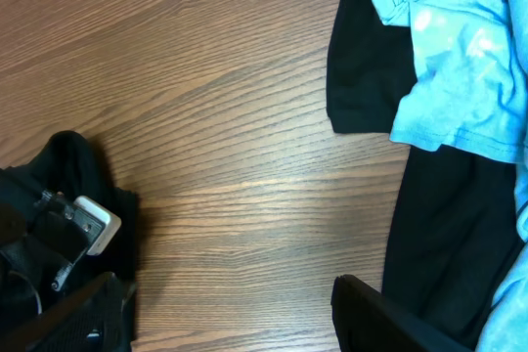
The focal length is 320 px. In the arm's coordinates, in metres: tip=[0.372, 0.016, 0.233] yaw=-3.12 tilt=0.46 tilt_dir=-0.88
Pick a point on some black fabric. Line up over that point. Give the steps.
Black fabric: pixel (66, 170)
Going straight down, the gripper lands at: (296, 192)
Gap right in the image ~ -0.272 m
Gap up in the image ~ 0.017 m
Image right, in the arm's axes = (cos(yaw), sin(yaw)) = (cos(-3.12), sin(-3.12)) = (-1.000, -0.022)
Image up, in the arm's axes = (-sin(yaw), cos(yaw)) = (0.022, -1.000)
Move = gap right * image right + gap up * image up = -0.272 * (-1.000, -0.022) + 0.017 * (0.022, -1.000) = (0.272, -0.011) m
New position = tip + move = (0.372, 0.016) + (0.272, -0.011) = (0.644, 0.005) m
Length of the move = sqrt(0.272**2 + (-0.011)**2) = 0.272 m
Lined up before the move (within 0.02 m)? 0.272 >= 0.02, so no
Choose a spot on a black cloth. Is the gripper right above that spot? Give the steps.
Black cloth: pixel (456, 243)
Going straight down, the gripper lands at: (296, 192)
Gap right in the image ~ 0.140 m
Gap up in the image ~ -0.038 m
Image right, in the arm's axes = (cos(yaw), sin(yaw)) = (cos(-3.12), sin(-3.12)) = (-1.000, -0.022)
Image up, in the arm's axes = (-sin(yaw), cos(yaw)) = (0.022, -1.000)
Move = gap right * image right + gap up * image up = 0.140 * (-1.000, -0.022) + (-0.038) * (0.022, -1.000) = (-0.141, 0.035) m
New position = tip + move = (0.372, 0.016) + (-0.141, 0.035) = (0.231, 0.051) m
Length of the move = sqrt((-0.141)**2 + 0.035**2) = 0.145 m
Lined up (within 0.02 m)? 0.145 >= 0.02, so no
